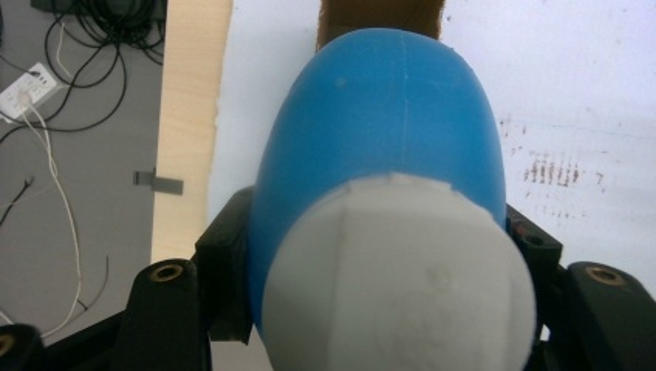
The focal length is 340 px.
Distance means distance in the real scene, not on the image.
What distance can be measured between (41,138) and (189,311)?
1453 millimetres

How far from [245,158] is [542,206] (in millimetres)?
409

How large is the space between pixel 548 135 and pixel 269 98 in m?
0.37

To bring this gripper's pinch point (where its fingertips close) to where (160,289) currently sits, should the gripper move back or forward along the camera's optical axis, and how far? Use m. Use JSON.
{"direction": "back", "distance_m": 0.049}

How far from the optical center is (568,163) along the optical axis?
1.461ft

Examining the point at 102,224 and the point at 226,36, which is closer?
the point at 226,36

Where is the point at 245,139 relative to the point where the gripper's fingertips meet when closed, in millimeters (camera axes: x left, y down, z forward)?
(121, -69, 339)

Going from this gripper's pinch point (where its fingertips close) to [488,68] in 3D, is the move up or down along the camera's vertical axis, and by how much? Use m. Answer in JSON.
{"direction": "up", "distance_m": 0.159}

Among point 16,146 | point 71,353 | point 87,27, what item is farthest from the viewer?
point 16,146

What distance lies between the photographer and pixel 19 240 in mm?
1183

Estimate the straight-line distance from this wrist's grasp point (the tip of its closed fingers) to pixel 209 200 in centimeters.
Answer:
39.6

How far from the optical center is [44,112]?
1122mm

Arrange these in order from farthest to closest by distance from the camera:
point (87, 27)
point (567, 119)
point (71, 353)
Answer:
point (87, 27), point (567, 119), point (71, 353)

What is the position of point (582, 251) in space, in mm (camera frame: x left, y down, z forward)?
(-352, 91, 461)

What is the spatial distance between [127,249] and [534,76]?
1281 millimetres

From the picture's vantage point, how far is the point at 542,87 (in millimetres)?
433

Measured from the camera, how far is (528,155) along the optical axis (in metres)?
0.44

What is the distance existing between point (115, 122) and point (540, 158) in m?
1.22

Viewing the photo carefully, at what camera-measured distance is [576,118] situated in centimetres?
43.8

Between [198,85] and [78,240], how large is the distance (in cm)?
106.6

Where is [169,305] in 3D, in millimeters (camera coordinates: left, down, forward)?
(29, 22, 61)

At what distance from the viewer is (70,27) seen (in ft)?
3.53

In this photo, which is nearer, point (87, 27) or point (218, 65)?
point (218, 65)

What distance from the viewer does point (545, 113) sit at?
1.435 feet

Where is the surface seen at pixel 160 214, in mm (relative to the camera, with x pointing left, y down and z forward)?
(244, 41, 485)

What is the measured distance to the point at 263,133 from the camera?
0.45 meters
